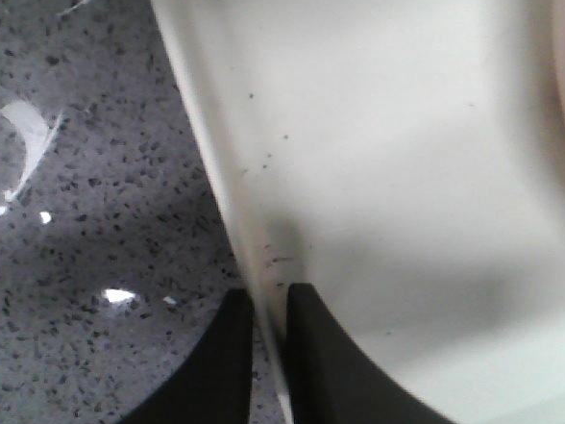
camera to pixel (208, 255) distance pls
I need it in centimetres. Answer: The distance between the lens and pixel (208, 255) is 13.8 centimeters.
camera to pixel (82, 236) distance pls
I need it in centimetres. Answer: The distance between the lens and pixel (82, 236) is 13.5 centimeters.
camera to pixel (502, 423) distance pls
I need it in centimetres. Answer: The distance between the lens and pixel (502, 423) is 14.5 centimeters.
camera to pixel (65, 27) distance pls
I need it in centimetres. Answer: The distance between the lens and pixel (65, 27) is 12.3 centimeters.
camera to pixel (228, 334) distance pls
I need it in centimetres. Answer: The distance between the lens and pixel (228, 334) is 9.0 centimeters.
camera to pixel (398, 210) distance pls
I need it in centimetres. Answer: The distance between the lens and pixel (398, 210) is 12.8 centimeters.
